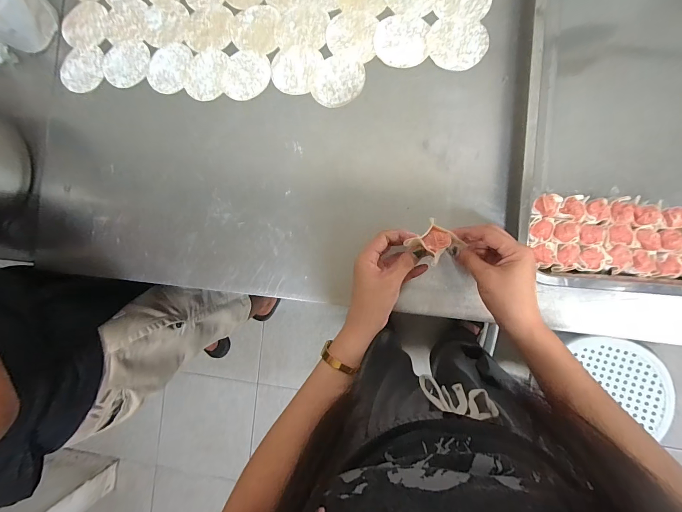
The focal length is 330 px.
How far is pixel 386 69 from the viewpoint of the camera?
0.475 m

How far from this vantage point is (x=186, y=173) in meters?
0.510

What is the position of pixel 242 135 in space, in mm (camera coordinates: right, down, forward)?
(-151, -185, 504)

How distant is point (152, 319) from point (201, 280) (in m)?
0.197

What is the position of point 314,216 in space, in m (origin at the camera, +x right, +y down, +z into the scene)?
(-0.039, -0.058, 0.483)

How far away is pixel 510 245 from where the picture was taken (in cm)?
33.6

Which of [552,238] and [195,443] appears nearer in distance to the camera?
[552,238]

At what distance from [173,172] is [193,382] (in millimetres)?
1074

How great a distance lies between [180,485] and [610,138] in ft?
5.616

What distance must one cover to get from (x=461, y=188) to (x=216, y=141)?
1.225 feet

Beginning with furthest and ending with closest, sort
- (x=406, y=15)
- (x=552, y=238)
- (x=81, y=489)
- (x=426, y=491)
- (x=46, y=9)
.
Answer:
(x=81, y=489) → (x=46, y=9) → (x=406, y=15) → (x=552, y=238) → (x=426, y=491)

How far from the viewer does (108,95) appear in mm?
532

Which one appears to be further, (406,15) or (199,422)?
(199,422)

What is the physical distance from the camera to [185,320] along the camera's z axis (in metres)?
0.682

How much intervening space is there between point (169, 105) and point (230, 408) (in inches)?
46.21

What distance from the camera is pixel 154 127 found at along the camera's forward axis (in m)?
0.522

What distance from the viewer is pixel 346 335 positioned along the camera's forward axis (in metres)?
0.367

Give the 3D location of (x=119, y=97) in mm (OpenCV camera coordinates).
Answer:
(-357, -255, 530)

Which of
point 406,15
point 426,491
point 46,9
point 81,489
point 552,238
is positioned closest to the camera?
point 426,491

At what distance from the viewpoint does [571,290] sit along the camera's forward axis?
0.438m

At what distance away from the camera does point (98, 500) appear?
4.213 ft

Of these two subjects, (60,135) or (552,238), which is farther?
(60,135)

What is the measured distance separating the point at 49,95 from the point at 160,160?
0.236 meters
